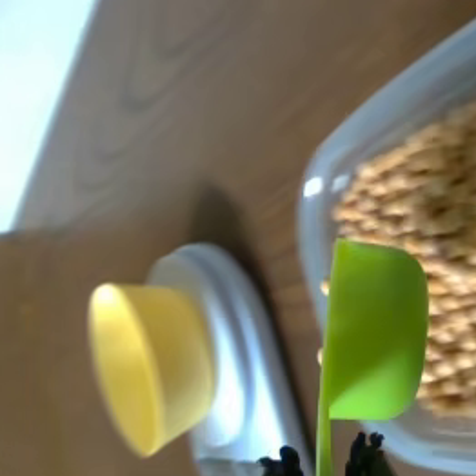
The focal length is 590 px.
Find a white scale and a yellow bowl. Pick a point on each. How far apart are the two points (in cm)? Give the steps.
White scale: at (249, 424), depth ~ 39.7 cm
Yellow bowl: at (148, 331), depth ~ 35.9 cm
Gap across the image ~ 8.7 cm
Depth gap = 39.7 - 35.9 = 3.8 cm
Distance = sqrt(gap across the image**2 + depth gap**2) = sqrt(8.7**2 + 3.8**2) = 9.5 cm
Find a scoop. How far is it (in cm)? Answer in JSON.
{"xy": [378, 293], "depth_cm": 12.0}
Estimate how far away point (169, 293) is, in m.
0.397
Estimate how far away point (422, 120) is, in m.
0.181
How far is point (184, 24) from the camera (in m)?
0.417
